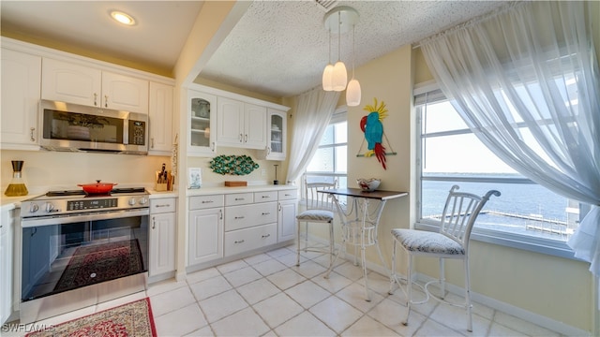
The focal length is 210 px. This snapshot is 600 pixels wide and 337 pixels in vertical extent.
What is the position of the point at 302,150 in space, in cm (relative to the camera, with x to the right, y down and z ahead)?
(4, -30, 351)

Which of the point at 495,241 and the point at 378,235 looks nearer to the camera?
the point at 495,241

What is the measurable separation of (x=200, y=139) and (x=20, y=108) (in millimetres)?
1495

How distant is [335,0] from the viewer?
5.48 ft

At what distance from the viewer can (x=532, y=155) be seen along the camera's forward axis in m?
1.62

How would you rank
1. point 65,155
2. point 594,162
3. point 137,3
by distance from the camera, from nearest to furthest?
point 594,162, point 137,3, point 65,155

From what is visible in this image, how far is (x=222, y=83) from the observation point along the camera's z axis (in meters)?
3.28

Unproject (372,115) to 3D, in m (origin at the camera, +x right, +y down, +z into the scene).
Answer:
(0.87, -0.64, 2.57)

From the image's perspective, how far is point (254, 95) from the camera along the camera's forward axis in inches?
144

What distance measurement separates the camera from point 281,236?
323cm

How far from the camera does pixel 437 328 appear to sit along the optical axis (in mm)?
1634

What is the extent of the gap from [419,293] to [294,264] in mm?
1378

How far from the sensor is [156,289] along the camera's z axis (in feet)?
6.97

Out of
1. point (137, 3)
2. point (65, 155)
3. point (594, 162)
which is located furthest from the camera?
point (65, 155)

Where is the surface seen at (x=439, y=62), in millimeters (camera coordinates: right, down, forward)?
(1343, -1027, 2062)

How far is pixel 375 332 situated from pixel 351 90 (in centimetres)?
196

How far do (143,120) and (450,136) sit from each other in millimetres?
3297

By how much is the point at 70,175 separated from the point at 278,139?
2549mm

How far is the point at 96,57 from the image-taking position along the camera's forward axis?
238 cm

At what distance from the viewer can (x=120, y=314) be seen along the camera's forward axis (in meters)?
1.76

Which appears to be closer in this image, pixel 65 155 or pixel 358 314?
pixel 358 314

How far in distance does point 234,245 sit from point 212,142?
140 cm
